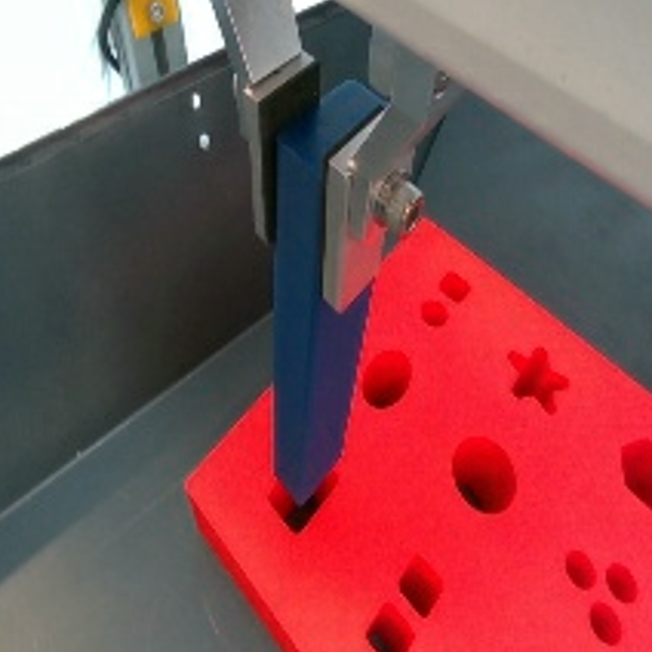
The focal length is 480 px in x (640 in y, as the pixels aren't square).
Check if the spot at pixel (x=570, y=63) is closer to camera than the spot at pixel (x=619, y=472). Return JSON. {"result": true}
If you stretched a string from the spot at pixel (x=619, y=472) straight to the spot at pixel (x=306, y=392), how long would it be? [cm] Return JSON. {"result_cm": 20.3}
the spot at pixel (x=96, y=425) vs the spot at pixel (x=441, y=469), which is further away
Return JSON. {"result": "spot at pixel (x=96, y=425)"}
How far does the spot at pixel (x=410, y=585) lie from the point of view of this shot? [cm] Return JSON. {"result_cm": 26.1}
